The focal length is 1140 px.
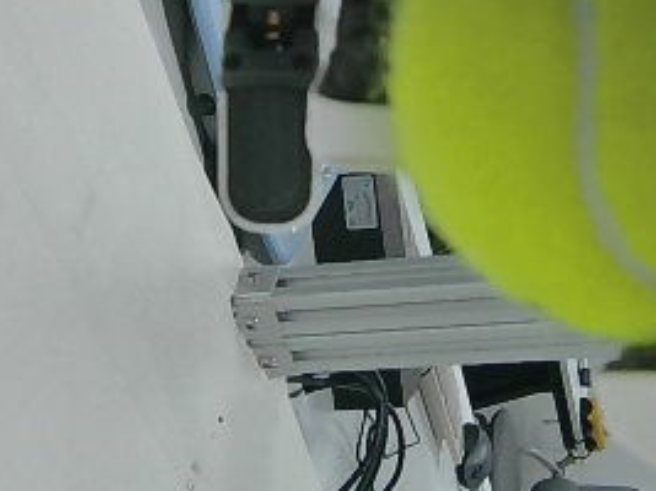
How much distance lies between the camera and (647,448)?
0.493 feet

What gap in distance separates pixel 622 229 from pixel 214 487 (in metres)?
0.54

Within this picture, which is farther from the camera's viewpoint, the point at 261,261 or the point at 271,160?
the point at 261,261

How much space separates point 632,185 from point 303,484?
2.183 ft

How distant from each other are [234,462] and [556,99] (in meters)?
0.56

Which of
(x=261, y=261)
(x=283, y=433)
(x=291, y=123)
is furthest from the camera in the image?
(x=261, y=261)

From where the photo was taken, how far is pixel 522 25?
4.88 inches

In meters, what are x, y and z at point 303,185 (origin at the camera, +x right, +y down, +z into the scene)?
(-0.005, -0.012, 0.227)

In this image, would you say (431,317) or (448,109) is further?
(431,317)

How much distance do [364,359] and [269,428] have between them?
3.67 inches

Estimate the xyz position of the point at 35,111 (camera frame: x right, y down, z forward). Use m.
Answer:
(-0.124, -0.057, 0.490)

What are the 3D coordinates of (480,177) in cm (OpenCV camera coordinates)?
(1.8, -0.8, 13.6)

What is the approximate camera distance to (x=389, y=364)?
655 mm

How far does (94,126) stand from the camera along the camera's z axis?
21.00 inches

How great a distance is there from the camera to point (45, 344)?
19.19 inches

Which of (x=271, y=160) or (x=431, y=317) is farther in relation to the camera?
(x=431, y=317)

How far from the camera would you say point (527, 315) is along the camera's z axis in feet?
2.01

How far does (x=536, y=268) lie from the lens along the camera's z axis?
138 mm

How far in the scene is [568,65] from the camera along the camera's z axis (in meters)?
0.12

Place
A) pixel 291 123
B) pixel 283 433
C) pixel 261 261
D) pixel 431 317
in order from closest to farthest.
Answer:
1. pixel 291 123
2. pixel 431 317
3. pixel 283 433
4. pixel 261 261

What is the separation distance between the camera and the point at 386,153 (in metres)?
0.19

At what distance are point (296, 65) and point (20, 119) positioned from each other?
11.54 inches

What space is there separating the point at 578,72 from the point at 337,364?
1.811ft
